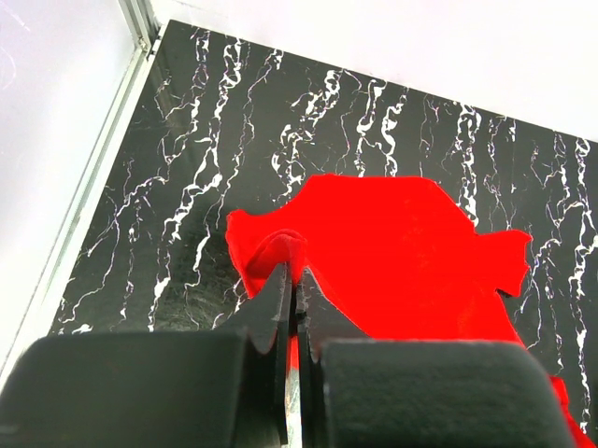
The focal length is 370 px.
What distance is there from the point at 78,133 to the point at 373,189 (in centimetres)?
41.0

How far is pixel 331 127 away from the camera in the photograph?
56.0 cm

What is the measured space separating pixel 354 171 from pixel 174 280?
29.8 centimetres

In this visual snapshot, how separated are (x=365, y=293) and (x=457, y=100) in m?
0.369

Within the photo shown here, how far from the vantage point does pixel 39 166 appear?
0.415 metres

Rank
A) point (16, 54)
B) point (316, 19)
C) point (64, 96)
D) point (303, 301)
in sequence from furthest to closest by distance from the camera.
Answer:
1. point (316, 19)
2. point (64, 96)
3. point (16, 54)
4. point (303, 301)

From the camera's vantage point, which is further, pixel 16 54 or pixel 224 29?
pixel 224 29

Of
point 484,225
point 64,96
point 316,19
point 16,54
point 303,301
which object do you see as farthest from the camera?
point 484,225

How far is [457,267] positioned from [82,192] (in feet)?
1.732

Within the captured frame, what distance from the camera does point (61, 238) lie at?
0.461m

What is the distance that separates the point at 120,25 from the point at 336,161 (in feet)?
1.180

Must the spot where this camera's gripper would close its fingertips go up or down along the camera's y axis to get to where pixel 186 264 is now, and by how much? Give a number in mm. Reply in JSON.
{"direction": "down", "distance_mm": 29}

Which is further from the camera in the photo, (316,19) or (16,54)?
(316,19)

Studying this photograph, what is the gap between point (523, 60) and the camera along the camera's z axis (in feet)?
1.650

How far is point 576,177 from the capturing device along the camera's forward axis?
606mm

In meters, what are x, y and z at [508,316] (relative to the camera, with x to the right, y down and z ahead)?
(0.303, 0.130, 0.525)

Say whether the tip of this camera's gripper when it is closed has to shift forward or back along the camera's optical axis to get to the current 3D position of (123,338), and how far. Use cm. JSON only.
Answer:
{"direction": "back", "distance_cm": 11.6}

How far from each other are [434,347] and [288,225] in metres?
0.470

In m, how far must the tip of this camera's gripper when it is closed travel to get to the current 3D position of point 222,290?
0.346

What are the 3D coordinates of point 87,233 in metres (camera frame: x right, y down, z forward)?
(-0.275, 0.008, 0.467)

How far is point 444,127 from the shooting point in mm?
591

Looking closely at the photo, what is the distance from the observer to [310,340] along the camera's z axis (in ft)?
0.243

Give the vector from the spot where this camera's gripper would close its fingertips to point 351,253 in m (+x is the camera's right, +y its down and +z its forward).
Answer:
(0.073, 0.017, 0.357)

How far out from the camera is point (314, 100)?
1.861 ft

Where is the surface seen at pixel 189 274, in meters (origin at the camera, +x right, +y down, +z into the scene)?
(-0.145, 0.062, 0.473)

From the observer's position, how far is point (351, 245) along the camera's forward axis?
509 millimetres

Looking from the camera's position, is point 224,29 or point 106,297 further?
point 224,29
